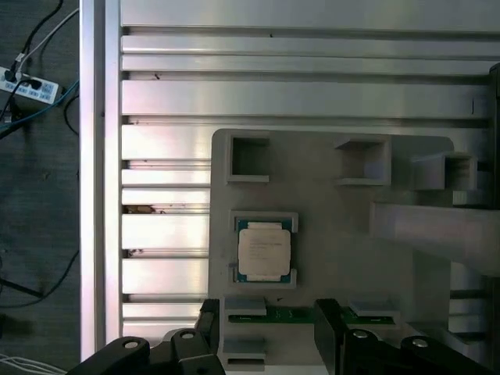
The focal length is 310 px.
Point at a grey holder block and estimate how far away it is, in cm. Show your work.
Position in the image: (367, 152)
Opposite edges: (362, 135), (362, 184)
Size in pixels = 184 − 135 = 49 px
True size ≈ 3.8 cm
Distance = focal length × true size ÷ size in pixels = 310 × 3.8 ÷ 49 = 24.0 cm
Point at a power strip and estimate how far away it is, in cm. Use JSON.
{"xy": [45, 94], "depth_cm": 105.5}
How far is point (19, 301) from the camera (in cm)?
108.8
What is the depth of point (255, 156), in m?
0.27
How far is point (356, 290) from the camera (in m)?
0.28
